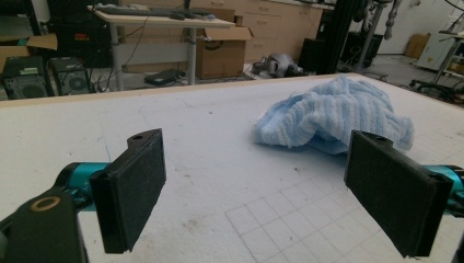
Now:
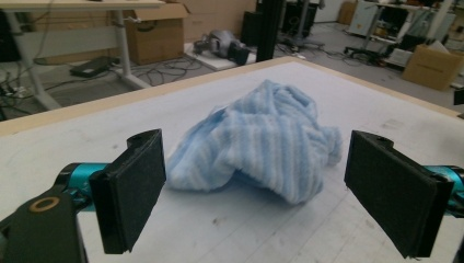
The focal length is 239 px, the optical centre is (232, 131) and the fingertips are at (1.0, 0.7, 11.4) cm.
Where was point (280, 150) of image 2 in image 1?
[359, 117]
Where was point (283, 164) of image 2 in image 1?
[361, 128]
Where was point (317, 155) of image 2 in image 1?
[391, 129]
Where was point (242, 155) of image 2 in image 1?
[326, 115]
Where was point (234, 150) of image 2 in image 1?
[319, 112]
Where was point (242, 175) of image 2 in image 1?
[319, 141]
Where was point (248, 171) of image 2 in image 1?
[331, 129]
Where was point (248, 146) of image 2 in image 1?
[331, 110]
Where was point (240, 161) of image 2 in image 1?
[324, 120]
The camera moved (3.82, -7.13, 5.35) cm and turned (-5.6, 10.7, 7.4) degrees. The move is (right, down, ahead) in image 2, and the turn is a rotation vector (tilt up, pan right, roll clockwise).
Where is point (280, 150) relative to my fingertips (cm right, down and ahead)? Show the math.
In image 1: (359, 117)
Lens distortion: small
With the camera's turn undone = (359, 117) rotated by (5.6, -10.7, -7.4) degrees = (304, 83)
Disparity in y = 83 - 150 = -67 px
Pixels from centre = 83 - 131 = -48 px
Depth = (focal length * move down - pixels from centre * move ahead) / disparity = (239 * (-7.13) - (-48) * 5.35) / (-67) = (-1704.07 - (-256.8)) / (-67) = -1447.27 / (-67) = 21.6 cm
Right of the camera = (x - centre x) * depth / focal length = (280 - 232) * 21.6 / 239 = 4.3 cm
Down from the camera = (y - centre y) * depth / focal length = (150 - 131) * 21.6 / 239 = 1.7 cm
From the fingertips = (right, down, depth) - fingertips = (4.3, 1.7, 21.6) - (1.0, 0.7, 11.4) = (3.3, 1.0, 10.2) cm
Between the fingers? no
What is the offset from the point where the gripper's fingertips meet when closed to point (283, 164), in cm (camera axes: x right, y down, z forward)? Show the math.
In image 1: (361, 128)
Lens distortion: small
With the camera's turn undone = (361, 128) rotated by (5.6, -10.7, -7.4) degrees = (306, 93)
Disparity in y = 93 - 164 = -71 px
Pixels from centre = 93 - 131 = -38 px
Depth = (focal length * move down - pixels from centre * move ahead) / disparity = (239 * (-7.13) - (-38) * 5.35) / (-71) = (-1704.07 - (-203.3)) / (-71) = -1500.77 / (-71) = 21.1 cm
Right of the camera = (x - centre x) * depth / focal length = (283 - 232) * 21.1 / 239 = 4.5 cm
Down from the camera = (y - centre y) * depth / focal length = (164 - 131) * 21.1 / 239 = 2.9 cm
From the fingertips = (right, down, depth) - fingertips = (4.5, 2.9, 21.1) - (1.0, 0.7, 11.4) = (3.5, 2.2, 9.7) cm
Between the fingers? no
